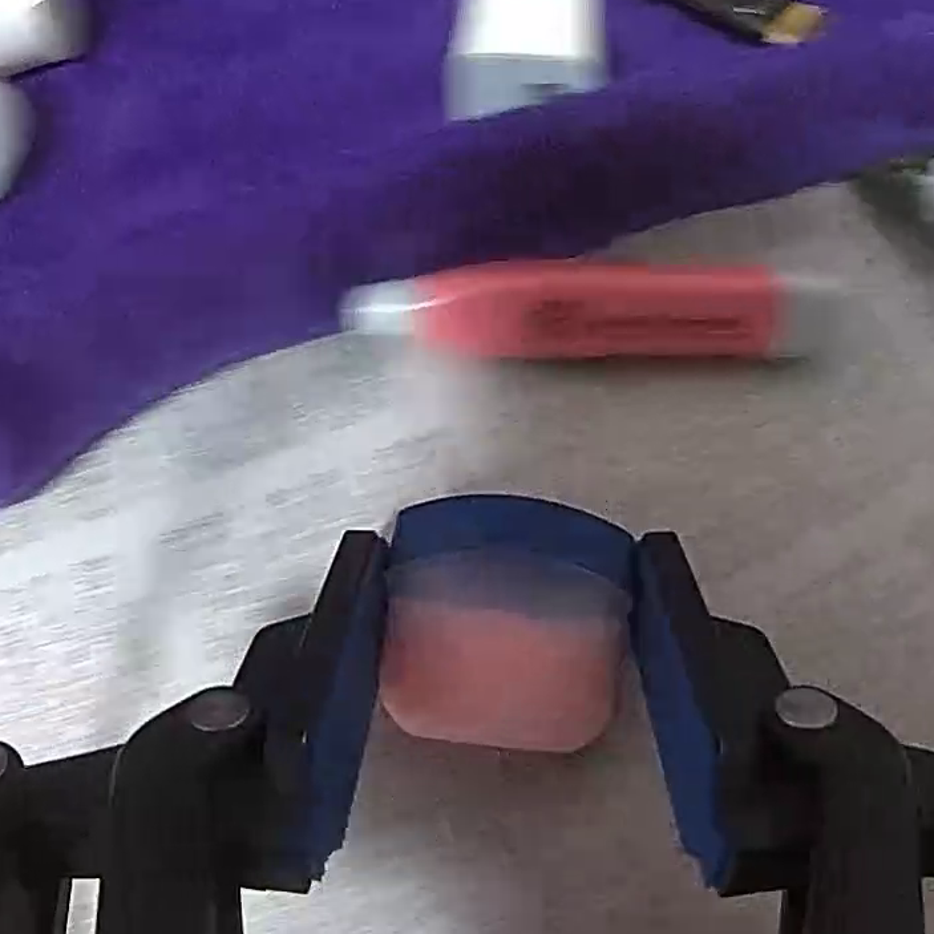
Zoomed in at the bottom of this image and scrolling up, which of the blue lid or the white plug comes into view first?
Answer:
the blue lid
Suppose a robot must pull the purple towel at (254, 117), not push it, so it lines up with the image centre. Which side of the purple towel at (254, 117) should the gripper hold, right or left?
Answer:
right
